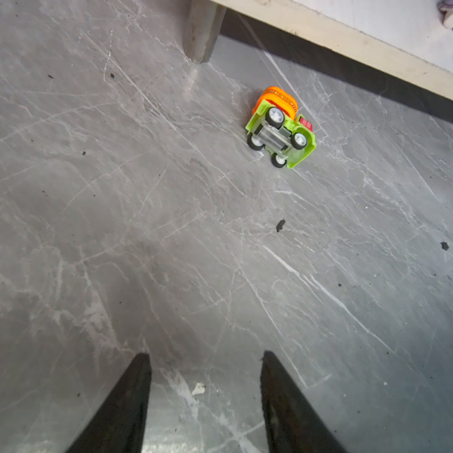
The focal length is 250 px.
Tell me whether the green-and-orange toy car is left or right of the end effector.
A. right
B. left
A. right
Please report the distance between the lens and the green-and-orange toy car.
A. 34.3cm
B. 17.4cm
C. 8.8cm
B. 17.4cm
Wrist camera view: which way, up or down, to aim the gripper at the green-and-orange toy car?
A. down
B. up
B. up
